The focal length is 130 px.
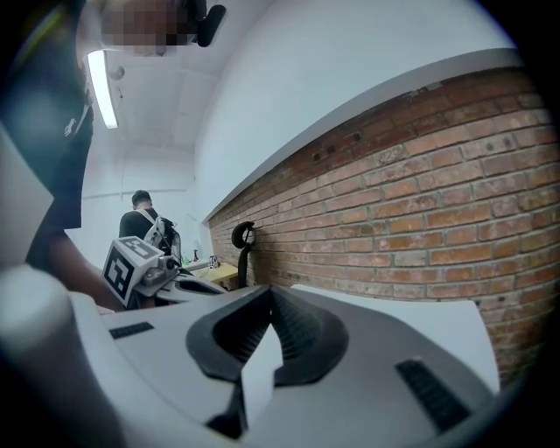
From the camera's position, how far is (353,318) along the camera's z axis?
5.7 centimetres

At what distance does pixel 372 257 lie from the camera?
412 millimetres

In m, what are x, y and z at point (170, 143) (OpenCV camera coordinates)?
(-2.084, -1.519, 1.859)

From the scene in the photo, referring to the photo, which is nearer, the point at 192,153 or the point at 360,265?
the point at 360,265

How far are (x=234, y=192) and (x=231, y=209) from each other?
1.192ft

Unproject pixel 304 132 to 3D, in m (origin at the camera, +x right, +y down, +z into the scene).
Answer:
(0.091, -0.336, 0.433)

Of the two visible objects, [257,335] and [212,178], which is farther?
[212,178]

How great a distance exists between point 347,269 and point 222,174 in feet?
3.660

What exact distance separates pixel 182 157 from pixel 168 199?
2.993 ft

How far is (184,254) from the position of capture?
1.809 meters

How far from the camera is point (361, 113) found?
1.197 feet

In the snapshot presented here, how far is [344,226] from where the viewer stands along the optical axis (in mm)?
489

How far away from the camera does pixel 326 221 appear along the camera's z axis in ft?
1.793

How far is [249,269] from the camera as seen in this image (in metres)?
1.104

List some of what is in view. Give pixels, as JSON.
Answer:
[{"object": "person", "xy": [143, 219]}]

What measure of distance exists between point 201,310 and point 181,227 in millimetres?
2395

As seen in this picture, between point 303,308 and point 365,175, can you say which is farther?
point 365,175

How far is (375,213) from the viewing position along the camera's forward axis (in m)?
0.396
